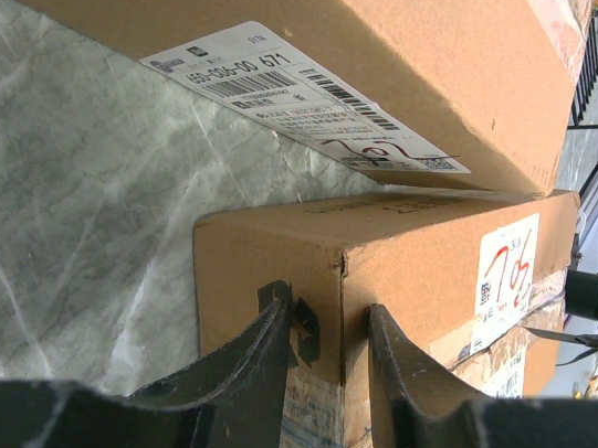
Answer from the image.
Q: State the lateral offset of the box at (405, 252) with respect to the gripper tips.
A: 2.7 centimetres to the right
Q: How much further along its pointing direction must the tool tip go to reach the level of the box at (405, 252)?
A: 2.0 centimetres
